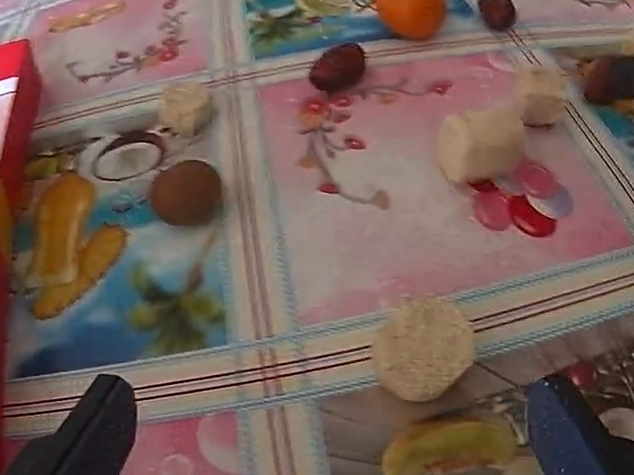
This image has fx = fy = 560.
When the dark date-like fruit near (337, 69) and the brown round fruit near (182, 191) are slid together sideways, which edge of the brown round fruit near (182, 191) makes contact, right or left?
right
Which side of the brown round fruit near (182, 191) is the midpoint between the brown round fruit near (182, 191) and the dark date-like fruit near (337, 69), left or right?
right
